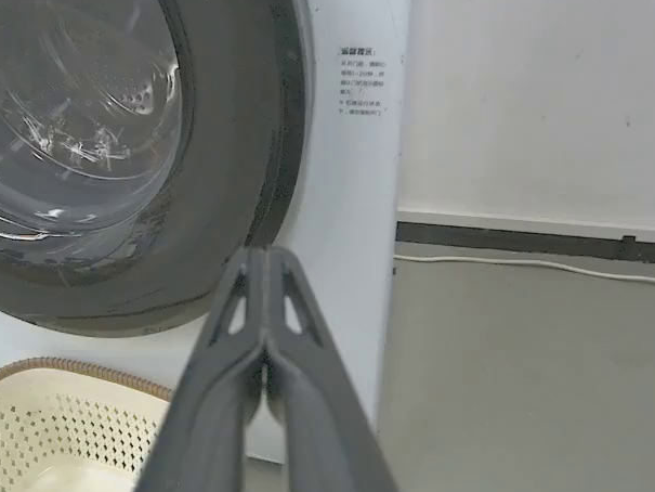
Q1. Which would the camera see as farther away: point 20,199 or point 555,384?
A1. Point 555,384.

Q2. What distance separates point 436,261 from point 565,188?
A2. 24.3 cm.

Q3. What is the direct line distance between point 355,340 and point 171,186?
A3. 21.5 cm.

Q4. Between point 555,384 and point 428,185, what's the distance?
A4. 38.9 cm.

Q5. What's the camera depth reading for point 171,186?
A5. 39.7 cm.

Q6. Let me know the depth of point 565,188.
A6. 94.6 cm.

